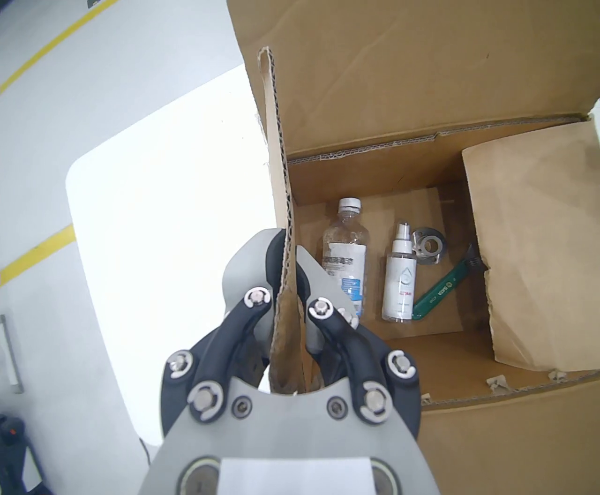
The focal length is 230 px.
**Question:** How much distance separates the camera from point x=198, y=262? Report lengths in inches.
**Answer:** 15.5 inches

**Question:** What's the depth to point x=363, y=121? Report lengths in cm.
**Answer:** 18.3 centimeters

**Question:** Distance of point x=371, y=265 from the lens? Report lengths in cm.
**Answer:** 32.9 centimeters

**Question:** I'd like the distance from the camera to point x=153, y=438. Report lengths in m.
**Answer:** 0.378 meters

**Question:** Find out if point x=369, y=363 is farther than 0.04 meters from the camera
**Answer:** Yes

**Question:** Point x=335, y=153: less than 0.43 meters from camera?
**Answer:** Yes

